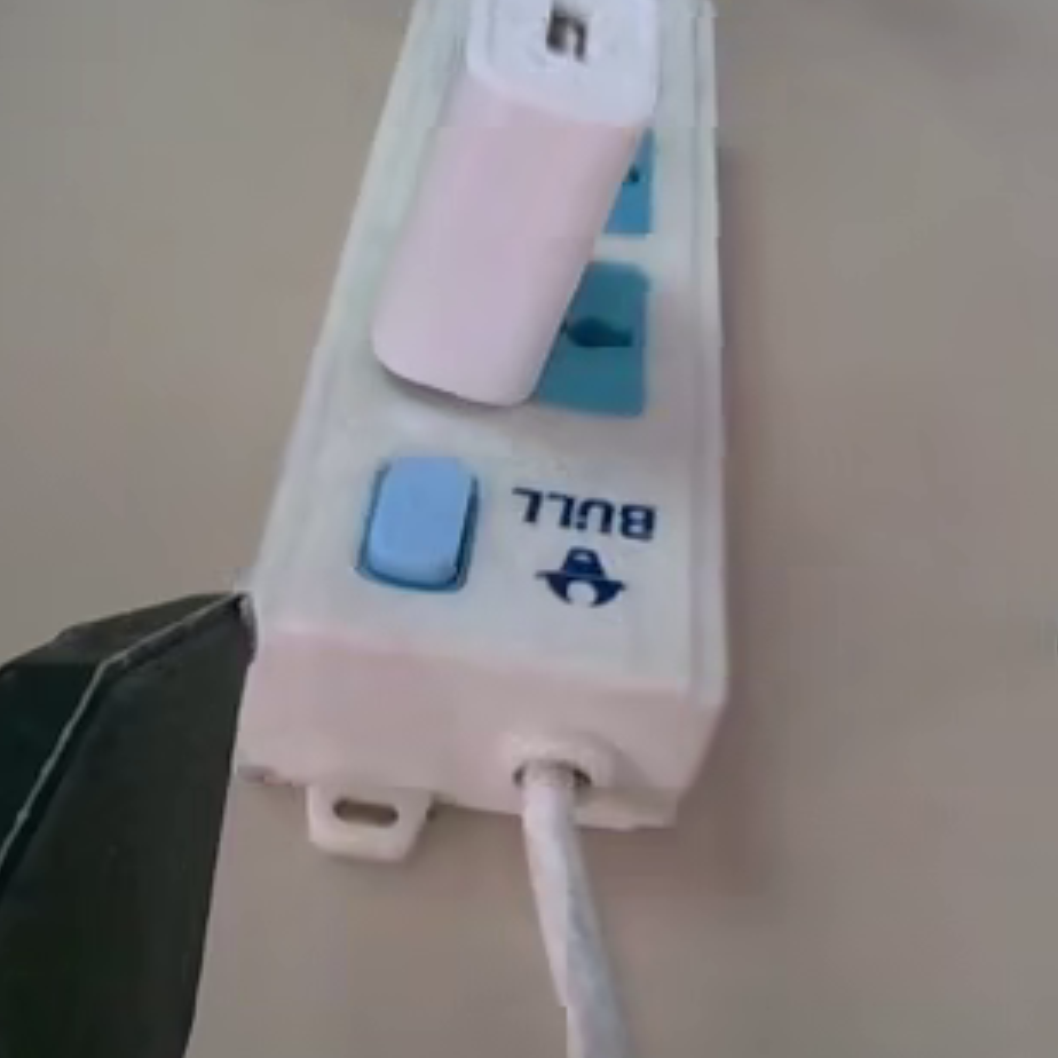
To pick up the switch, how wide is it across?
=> 13 mm.
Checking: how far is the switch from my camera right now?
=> 166 mm.
